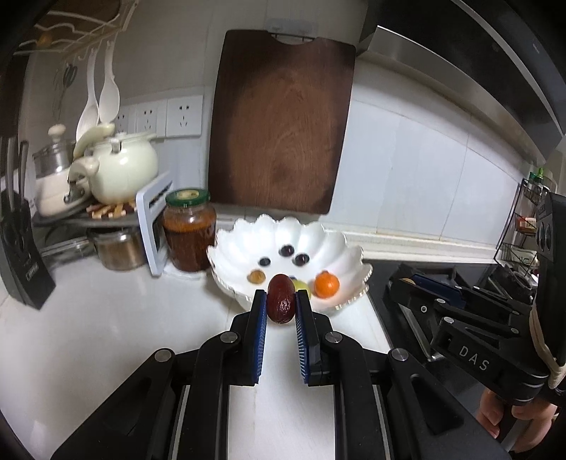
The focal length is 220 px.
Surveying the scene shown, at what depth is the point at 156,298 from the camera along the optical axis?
322 millimetres

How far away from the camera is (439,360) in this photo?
244 millimetres

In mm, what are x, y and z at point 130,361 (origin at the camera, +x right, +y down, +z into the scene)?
(-204, 165, 211)

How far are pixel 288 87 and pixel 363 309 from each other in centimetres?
43.7

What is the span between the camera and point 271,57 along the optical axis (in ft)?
1.008

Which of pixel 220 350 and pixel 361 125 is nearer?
pixel 220 350

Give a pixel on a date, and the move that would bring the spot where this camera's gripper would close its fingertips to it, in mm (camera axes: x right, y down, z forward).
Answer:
(280, 299), offset (1, -2, -13)

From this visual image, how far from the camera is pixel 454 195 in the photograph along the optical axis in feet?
1.583

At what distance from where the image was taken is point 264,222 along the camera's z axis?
1.572ft

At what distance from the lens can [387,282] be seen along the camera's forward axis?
0.426m

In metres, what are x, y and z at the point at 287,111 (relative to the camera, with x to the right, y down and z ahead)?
(0.014, -0.247, 0.366)

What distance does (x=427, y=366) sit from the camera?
23.9 cm

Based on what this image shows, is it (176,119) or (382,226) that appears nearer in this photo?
(176,119)

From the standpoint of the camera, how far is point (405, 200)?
1.620 feet

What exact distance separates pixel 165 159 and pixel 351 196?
0.444m

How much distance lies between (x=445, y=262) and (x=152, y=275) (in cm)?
77.9

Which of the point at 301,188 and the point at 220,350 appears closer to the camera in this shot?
the point at 220,350

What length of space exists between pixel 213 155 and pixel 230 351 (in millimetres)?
414
